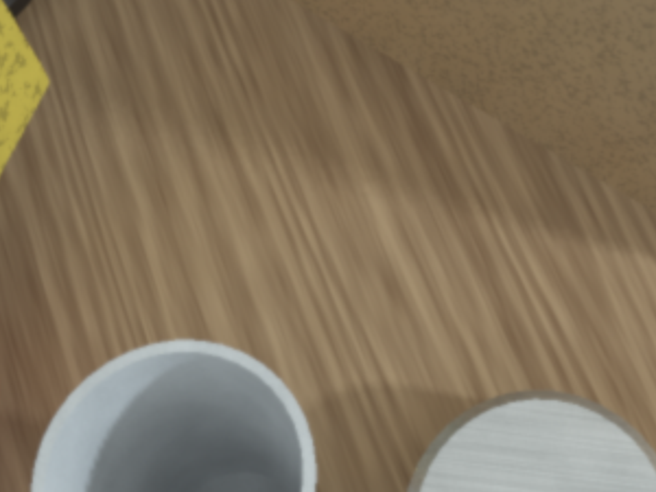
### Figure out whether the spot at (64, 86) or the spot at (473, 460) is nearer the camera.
The spot at (473, 460)

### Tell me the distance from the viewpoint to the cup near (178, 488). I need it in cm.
41.3 centimetres

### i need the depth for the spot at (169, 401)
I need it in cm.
35.9 centimetres

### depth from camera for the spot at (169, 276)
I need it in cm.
45.8 centimetres

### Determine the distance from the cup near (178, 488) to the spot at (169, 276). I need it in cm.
8.0 centimetres

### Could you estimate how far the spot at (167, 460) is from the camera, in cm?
39.3 centimetres

